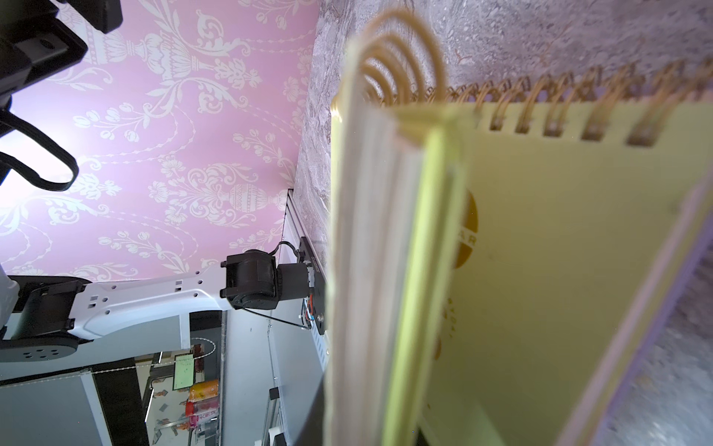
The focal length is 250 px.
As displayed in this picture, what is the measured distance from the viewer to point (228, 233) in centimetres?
71.5

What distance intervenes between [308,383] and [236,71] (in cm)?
64.0

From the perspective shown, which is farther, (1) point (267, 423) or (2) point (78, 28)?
(1) point (267, 423)

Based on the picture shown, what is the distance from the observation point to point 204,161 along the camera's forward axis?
608mm

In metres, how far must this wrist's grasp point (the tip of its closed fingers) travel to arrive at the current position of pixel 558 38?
0.185

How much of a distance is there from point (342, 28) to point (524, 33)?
332mm

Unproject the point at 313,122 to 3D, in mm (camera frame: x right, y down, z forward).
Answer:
(-88, -187, 519)

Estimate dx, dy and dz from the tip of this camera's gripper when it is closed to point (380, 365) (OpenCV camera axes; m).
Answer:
(0.010, 0.008, 0.013)

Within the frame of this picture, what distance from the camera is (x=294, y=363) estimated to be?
61.2 cm

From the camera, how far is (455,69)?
198 millimetres

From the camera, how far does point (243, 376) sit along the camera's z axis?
1.079m

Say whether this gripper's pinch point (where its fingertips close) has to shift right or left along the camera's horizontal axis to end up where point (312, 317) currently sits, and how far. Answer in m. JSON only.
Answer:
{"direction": "left", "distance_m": 0.082}

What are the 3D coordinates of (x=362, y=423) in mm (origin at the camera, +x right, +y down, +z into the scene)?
(2, 68, 89)

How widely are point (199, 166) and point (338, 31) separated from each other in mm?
437

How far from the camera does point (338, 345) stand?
11.6 cm

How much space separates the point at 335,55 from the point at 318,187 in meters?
0.215

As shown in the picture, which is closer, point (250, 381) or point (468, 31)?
point (468, 31)

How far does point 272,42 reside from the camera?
21.78 inches

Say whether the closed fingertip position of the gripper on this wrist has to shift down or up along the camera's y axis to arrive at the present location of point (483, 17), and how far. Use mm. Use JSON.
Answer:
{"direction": "up", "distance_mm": 184}

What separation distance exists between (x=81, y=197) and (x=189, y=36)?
401 mm

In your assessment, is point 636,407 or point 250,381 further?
point 250,381

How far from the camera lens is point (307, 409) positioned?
0.513 m

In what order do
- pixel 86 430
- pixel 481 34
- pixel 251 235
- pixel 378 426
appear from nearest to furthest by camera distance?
pixel 378 426 → pixel 481 34 → pixel 251 235 → pixel 86 430

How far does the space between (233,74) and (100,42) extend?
217 mm

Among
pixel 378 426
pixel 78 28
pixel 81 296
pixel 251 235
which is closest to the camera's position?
pixel 378 426

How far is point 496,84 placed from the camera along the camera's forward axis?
16.8cm

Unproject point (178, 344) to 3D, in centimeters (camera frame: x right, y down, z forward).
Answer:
(-62.1, 40.8, 86.8)
